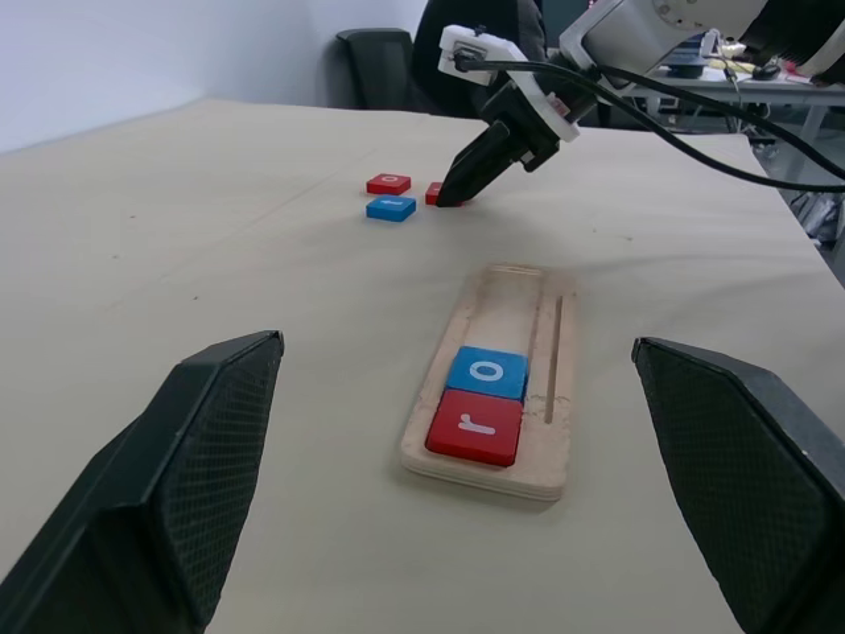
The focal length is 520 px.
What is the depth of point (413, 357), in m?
0.271
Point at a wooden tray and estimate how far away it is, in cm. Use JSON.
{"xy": [515, 309], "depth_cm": 29.7}
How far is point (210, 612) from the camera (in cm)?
6.9
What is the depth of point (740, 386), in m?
0.072
